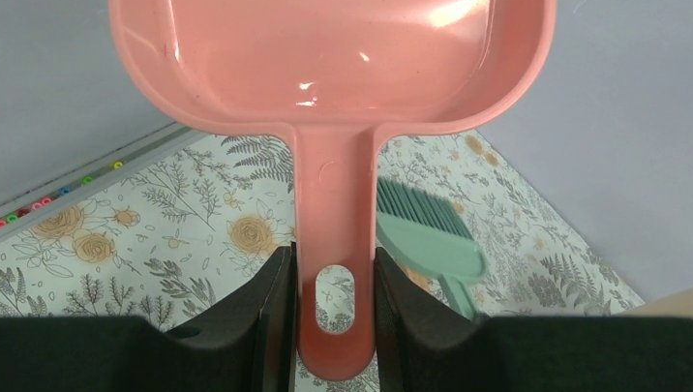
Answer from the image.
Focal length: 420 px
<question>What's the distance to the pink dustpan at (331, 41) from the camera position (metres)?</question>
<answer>0.153 m</answer>
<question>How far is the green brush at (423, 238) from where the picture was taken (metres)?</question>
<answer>0.337 m</answer>
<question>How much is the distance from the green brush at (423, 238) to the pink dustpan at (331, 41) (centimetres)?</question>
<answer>21.6 cm</answer>
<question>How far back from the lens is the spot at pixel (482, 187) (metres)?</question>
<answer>0.668 m</answer>
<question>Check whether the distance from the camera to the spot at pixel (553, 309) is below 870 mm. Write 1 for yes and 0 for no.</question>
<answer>1</answer>
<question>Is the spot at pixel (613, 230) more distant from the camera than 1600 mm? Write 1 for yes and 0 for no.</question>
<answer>0</answer>
